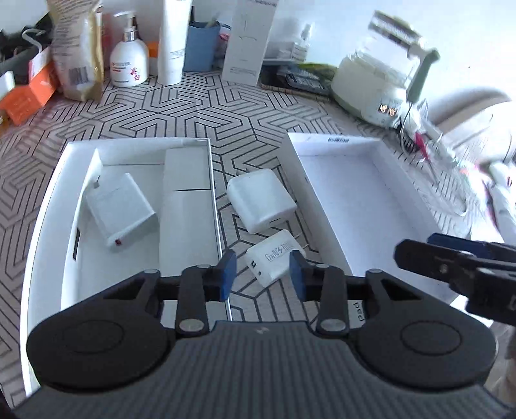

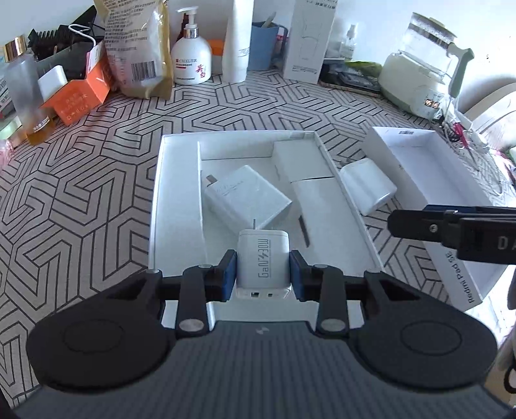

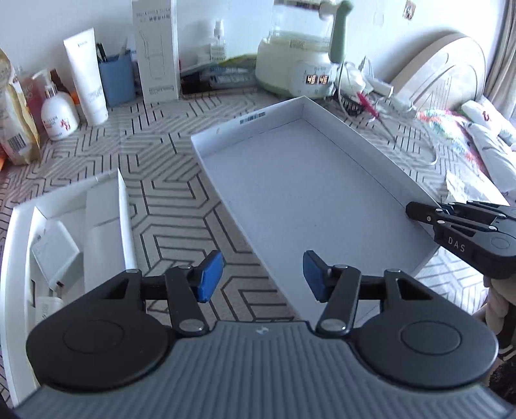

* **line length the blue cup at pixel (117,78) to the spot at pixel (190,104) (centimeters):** 17
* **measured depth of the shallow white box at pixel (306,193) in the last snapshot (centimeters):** 26
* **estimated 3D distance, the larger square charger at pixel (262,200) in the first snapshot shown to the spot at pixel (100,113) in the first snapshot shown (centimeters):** 30
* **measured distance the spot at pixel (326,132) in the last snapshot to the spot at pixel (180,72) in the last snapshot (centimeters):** 34
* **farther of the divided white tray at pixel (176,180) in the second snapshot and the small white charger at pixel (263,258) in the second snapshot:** divided white tray
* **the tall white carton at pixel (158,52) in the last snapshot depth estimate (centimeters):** 35
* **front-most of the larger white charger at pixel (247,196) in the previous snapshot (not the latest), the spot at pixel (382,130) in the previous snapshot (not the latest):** larger white charger at pixel (247,196) in the previous snapshot (not the latest)
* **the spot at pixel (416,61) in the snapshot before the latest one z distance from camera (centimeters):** 39
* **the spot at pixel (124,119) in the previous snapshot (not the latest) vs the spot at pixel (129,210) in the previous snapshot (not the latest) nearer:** spot at pixel (129,210) in the previous snapshot (not the latest)
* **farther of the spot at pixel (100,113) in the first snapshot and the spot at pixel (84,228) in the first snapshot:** spot at pixel (100,113) in the first snapshot
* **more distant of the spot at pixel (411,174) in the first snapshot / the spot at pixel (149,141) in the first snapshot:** spot at pixel (411,174) in the first snapshot
